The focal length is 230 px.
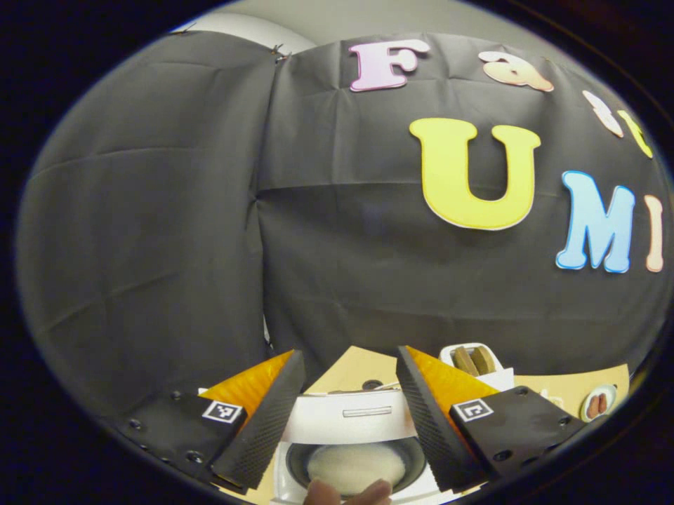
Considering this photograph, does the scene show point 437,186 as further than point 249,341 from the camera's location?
No

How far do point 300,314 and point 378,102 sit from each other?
0.75m

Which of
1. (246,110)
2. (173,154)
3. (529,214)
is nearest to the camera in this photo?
(529,214)

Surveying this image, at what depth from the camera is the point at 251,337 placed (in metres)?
0.72

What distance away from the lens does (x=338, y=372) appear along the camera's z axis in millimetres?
529

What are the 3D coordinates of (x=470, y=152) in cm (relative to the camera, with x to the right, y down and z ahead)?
(28.8, -25.1, 38.0)

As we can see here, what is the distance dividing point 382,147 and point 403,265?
330 mm

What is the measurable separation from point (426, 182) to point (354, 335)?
19.65 inches

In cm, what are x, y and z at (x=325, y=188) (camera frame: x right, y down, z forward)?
(-3.2, -19.5, 57.7)

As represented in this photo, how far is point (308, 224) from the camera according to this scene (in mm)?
627

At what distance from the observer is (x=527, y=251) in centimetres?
35.8

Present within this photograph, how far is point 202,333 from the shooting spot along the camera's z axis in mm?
564

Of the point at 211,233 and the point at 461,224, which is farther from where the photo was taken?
the point at 211,233

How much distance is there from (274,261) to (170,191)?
16.19 inches

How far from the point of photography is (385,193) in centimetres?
50.2

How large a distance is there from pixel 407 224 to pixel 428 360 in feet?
1.38

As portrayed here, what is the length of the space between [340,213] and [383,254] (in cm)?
16.3

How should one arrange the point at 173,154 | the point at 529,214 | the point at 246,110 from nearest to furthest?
1. the point at 529,214
2. the point at 173,154
3. the point at 246,110

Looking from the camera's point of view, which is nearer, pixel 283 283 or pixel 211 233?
pixel 211 233

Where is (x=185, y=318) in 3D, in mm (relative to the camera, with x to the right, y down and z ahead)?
(-446, 216, 521)

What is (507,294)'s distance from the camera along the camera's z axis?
1.304 feet

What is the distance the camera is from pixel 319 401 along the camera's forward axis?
10.2 centimetres

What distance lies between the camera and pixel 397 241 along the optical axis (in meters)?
0.51
